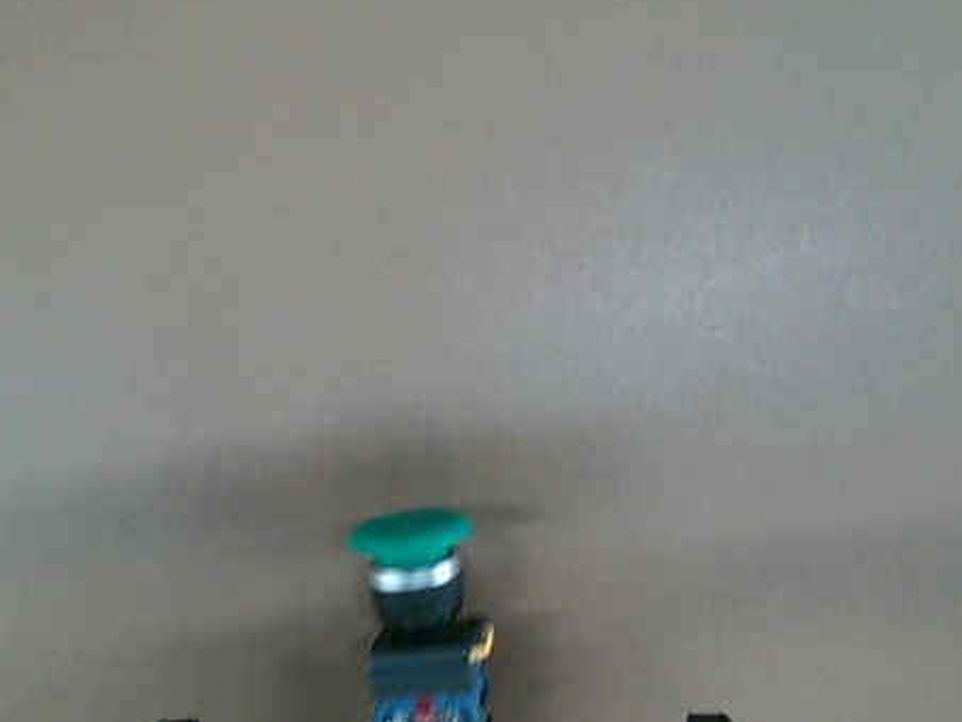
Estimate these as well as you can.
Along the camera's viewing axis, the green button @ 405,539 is 25.7 cm out.
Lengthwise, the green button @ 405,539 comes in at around 3.5 cm.
